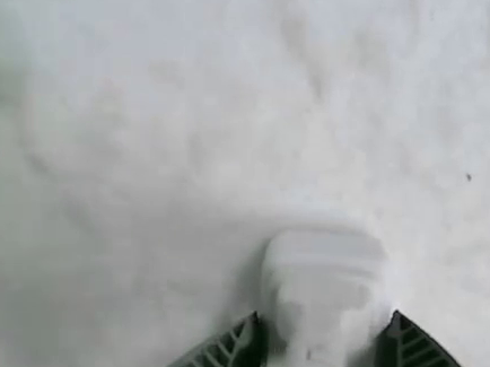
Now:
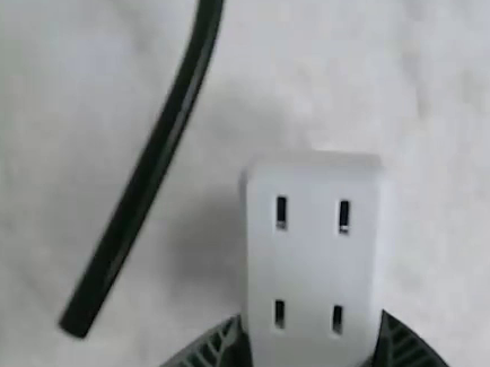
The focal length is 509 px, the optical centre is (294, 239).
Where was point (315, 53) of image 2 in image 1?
[176, 36]
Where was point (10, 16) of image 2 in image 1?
out of view
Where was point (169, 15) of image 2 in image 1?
out of view
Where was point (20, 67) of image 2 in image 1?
out of view
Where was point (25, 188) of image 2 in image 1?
out of view
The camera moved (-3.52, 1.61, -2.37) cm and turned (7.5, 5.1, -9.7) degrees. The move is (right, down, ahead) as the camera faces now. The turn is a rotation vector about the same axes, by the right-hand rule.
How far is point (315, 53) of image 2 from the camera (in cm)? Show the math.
In image 1: (176, 36)
Lens distortion: small
With the camera's turn undone = (176, 36) rotated by (-7.5, -5.1, 9.7) degrees = (164, 86)
Shift in x = 164 − 315 = -151 px
Pixels from centre = 164 − 294 = -130 px
Depth = (focal length × move right − pixels from centre × move ahead) ÷ shift = (509 × (-3.52) − (-130) × (-2.37)) ÷ (-151) = (-1791.68 − 308.1) ÷ (-151) = -2099.78 ÷ (-151) = 13.9 cm
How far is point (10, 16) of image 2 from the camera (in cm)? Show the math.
In image 1: out of view, so can't triangulate
Depth by eye ≈ 13.5 cm
